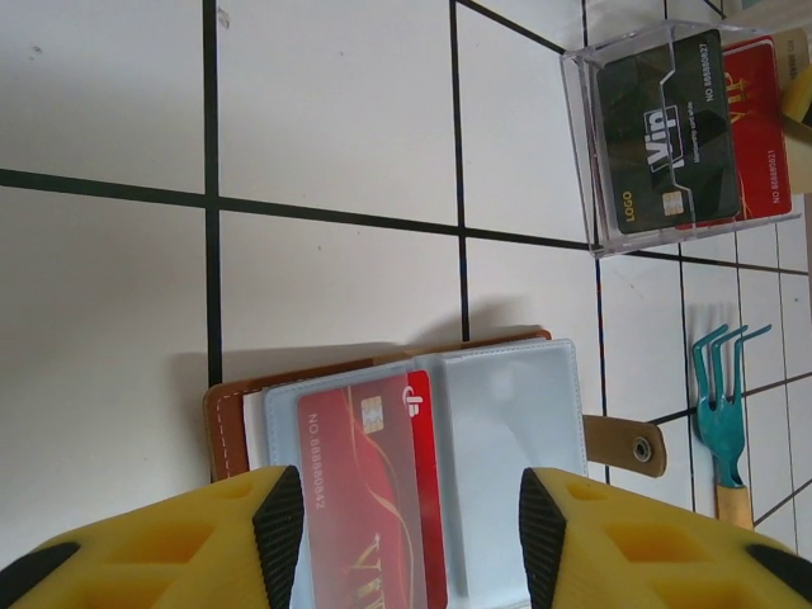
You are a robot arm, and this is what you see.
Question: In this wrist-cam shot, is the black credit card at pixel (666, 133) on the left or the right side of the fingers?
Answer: right

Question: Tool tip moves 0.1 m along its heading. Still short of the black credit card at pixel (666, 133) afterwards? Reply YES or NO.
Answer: YES

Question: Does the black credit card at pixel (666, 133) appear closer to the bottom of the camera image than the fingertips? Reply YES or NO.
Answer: NO

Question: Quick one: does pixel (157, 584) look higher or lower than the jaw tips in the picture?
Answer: lower

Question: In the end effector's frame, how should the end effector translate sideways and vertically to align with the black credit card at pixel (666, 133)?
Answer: 0.125 m right, 0.040 m up

